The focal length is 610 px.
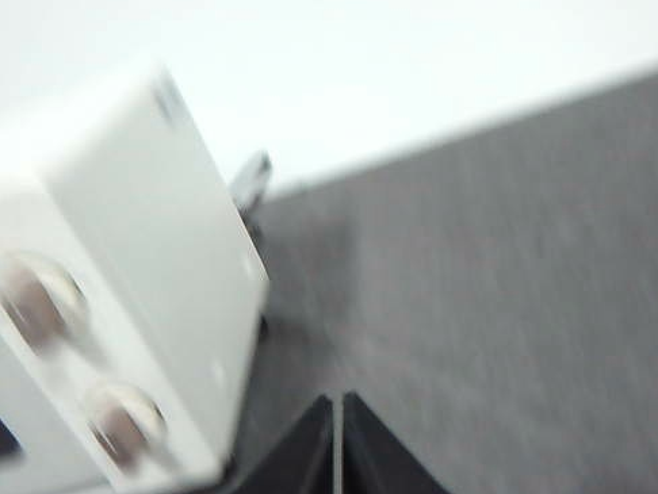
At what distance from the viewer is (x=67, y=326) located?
286 millimetres

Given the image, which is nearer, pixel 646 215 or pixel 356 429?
pixel 356 429

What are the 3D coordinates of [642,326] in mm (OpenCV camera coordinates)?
(182, 47, 353)

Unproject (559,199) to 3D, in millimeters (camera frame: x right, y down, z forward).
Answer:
(194, -40, 516)

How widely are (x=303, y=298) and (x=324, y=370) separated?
0.357 feet

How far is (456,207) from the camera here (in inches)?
22.39

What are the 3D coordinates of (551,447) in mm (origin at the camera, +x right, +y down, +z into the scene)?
(111, 100, 302)

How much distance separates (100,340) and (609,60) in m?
0.633

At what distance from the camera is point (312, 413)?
10.8 cm

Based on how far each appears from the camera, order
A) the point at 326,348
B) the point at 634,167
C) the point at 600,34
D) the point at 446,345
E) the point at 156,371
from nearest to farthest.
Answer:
1. the point at 156,371
2. the point at 446,345
3. the point at 326,348
4. the point at 634,167
5. the point at 600,34

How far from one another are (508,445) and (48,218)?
24.6cm

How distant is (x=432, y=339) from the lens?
0.410 metres

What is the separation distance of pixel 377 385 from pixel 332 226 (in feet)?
0.864

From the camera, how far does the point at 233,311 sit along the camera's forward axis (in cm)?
41.3

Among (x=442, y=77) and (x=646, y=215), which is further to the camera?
(x=442, y=77)

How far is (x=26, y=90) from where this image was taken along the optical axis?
0.738 m

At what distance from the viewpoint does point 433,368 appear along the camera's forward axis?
1.256ft

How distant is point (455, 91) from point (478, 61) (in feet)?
0.132

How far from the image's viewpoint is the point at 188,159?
16.12 inches

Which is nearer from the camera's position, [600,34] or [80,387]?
[80,387]

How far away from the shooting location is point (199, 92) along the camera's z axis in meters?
0.728

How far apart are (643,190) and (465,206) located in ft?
0.484

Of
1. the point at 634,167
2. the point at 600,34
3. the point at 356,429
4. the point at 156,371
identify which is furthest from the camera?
the point at 600,34
